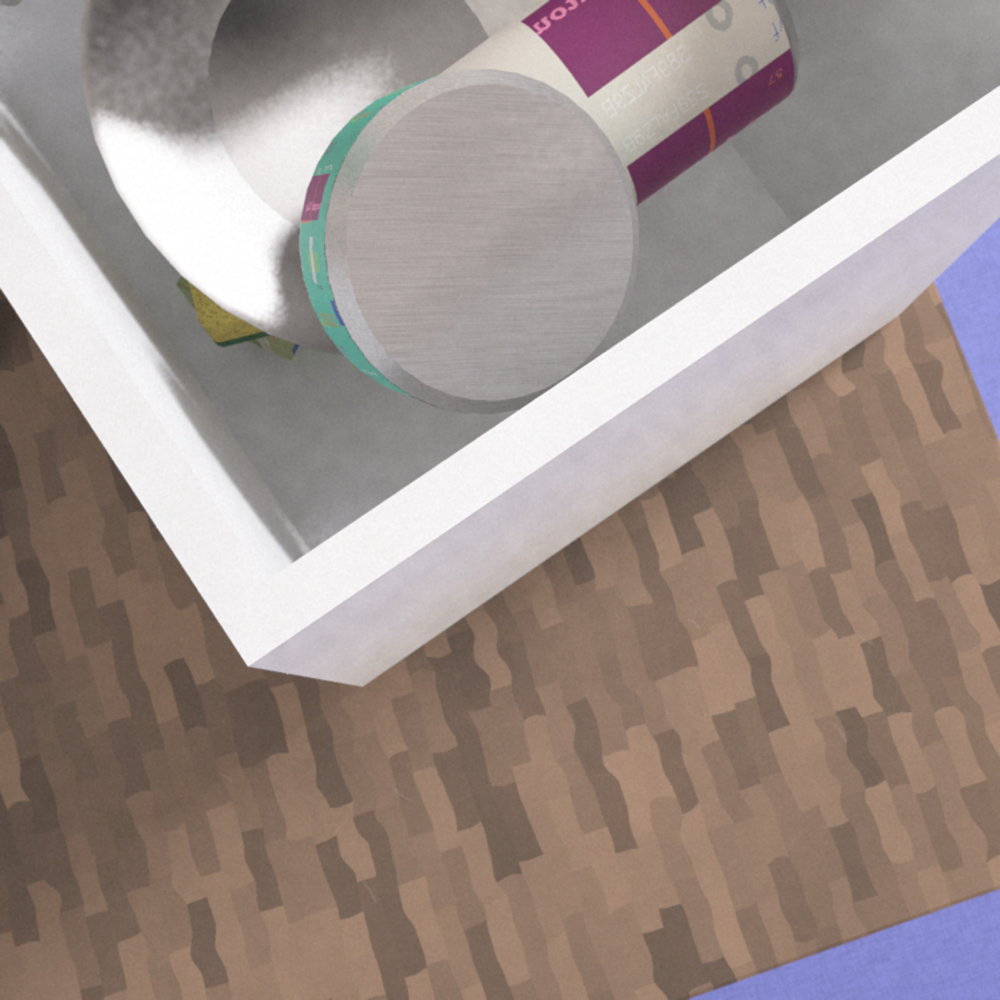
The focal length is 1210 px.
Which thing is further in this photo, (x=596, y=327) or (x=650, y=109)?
(x=650, y=109)

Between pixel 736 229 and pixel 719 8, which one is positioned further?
pixel 736 229

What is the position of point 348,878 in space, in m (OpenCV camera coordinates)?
(-0.056, 0.141, 0.450)

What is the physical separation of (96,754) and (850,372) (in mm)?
330

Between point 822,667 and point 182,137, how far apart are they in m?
0.298

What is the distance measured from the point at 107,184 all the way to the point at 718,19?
27.2cm

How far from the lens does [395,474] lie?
1.554ft

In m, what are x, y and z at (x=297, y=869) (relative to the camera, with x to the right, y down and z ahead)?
(-0.076, 0.138, 0.451)

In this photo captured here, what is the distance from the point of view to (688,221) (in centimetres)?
49.2

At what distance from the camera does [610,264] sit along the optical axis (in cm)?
31.3

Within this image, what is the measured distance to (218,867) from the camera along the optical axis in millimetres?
451

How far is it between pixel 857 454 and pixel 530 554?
0.499ft

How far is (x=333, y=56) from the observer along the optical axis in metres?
0.393

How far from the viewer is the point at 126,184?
0.358 meters

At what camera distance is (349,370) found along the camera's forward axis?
481 millimetres

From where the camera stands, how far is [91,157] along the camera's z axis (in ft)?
1.625

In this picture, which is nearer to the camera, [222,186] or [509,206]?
[509,206]

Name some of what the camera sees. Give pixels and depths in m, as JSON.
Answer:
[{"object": "can", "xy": [470, 240], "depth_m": 0.297}]
